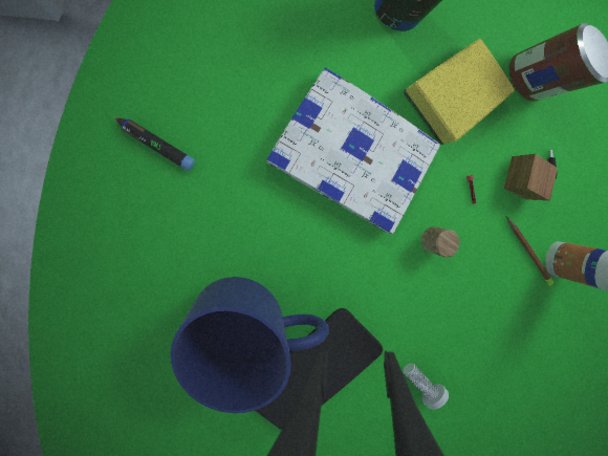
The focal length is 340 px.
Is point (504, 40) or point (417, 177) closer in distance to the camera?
point (417, 177)

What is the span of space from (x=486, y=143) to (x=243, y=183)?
26.7 cm

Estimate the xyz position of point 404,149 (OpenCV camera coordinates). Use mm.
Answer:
(92, -74, 303)

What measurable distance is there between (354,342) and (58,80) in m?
1.380

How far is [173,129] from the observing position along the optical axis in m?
0.300

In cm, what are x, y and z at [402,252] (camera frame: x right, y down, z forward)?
(9.9, 2.5, 33.7)

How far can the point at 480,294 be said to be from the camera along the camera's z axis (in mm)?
355

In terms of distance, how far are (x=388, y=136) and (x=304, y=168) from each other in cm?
8.3

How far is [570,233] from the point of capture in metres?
0.367

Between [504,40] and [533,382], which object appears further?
[533,382]

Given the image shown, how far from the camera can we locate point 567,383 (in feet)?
1.307

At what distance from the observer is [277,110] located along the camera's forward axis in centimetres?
30.9

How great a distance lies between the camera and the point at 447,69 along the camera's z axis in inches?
11.43

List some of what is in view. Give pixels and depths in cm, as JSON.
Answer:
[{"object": "box", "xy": [354, 151], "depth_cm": 29.8}, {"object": "bolt", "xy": [431, 392], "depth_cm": 33.5}, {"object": "mug", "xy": [238, 346], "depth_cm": 32.3}, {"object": "marker", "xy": [156, 144], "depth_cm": 28.7}, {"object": "sponge", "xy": [459, 92], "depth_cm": 29.4}, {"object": "phone", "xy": [343, 364], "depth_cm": 33.3}]

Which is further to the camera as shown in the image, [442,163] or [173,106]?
[442,163]

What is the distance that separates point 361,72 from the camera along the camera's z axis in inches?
12.37

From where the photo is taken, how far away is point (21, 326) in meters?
1.064

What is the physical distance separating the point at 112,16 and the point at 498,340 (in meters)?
0.587
